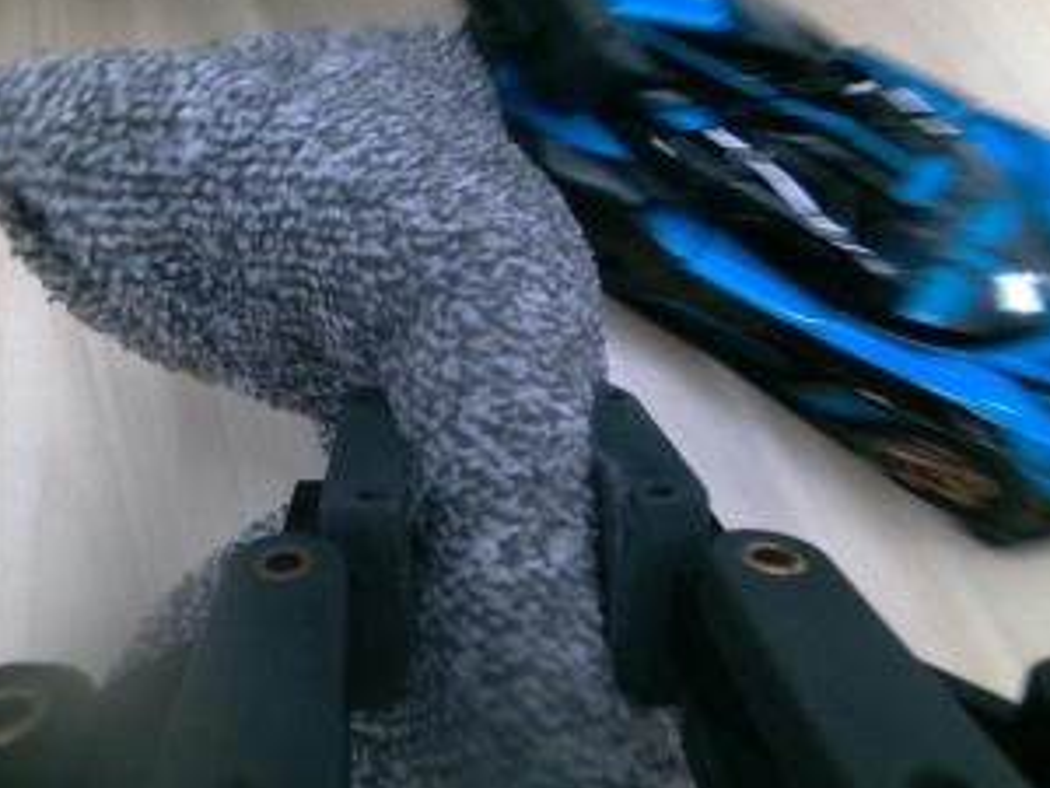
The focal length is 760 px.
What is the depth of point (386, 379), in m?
0.09
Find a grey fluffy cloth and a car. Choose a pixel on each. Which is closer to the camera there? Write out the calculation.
Grey fluffy cloth: at (274, 201), depth ≈ 9.0 cm
Car: at (880, 243), depth ≈ 14.1 cm
Depths: 9.0 < 14.1
Closer: grey fluffy cloth
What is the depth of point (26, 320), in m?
0.18
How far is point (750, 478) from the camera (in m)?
0.15
